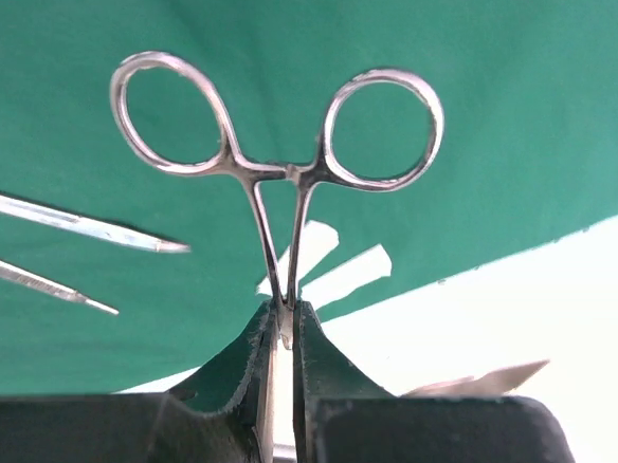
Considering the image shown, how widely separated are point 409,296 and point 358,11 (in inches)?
10.44

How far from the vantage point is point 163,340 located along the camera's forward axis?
31.6cm

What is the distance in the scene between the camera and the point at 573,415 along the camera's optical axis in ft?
2.212

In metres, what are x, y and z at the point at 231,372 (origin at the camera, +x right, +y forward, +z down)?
(-0.016, 0.083, 0.029)

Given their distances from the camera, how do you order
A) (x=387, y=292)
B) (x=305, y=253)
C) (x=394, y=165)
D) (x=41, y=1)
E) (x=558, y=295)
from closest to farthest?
(x=41, y=1)
(x=394, y=165)
(x=305, y=253)
(x=387, y=292)
(x=558, y=295)

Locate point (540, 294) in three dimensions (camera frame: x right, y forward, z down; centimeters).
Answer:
(26.5, 46.7, 7.2)

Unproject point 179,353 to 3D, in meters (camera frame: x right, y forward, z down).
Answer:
(-0.106, 0.335, 0.100)

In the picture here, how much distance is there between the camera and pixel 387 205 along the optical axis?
0.898 feet

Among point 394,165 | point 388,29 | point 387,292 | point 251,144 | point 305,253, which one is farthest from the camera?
point 387,292

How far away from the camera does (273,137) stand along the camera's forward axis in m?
0.211

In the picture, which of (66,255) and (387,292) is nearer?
(66,255)

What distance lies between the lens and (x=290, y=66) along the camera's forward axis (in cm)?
18.6

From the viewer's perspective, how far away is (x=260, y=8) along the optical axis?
0.165 metres

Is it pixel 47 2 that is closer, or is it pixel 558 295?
pixel 47 2

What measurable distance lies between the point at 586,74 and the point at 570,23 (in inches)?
1.66

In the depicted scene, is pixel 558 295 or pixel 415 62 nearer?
pixel 415 62

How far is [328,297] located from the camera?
0.335 meters

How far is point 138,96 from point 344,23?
94 millimetres

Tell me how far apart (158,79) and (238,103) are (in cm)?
3.6

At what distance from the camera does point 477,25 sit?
19.7 cm

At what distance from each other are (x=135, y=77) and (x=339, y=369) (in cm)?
14.9

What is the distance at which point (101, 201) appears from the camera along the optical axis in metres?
0.210

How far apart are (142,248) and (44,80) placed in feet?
0.345
